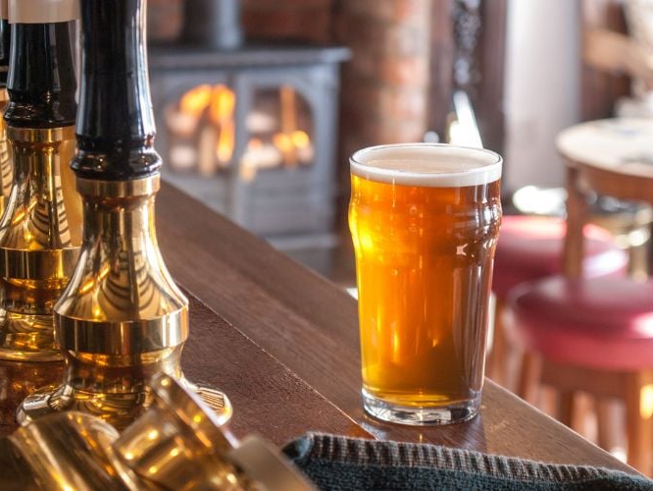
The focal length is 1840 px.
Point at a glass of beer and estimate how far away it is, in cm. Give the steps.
Pixel: (425, 277)
Endpoints: (421, 423), (426, 144)
Span in pixels = √((426 - 421)² + (423 - 144)²) = 279 px
True span ≈ 16.3 cm
Distance from the camera = focal length · true span / span in pixels = 1840 · 16.3 / 279 = 107.5 cm
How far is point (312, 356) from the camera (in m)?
1.173
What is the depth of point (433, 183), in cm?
104.8
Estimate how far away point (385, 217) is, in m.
1.069
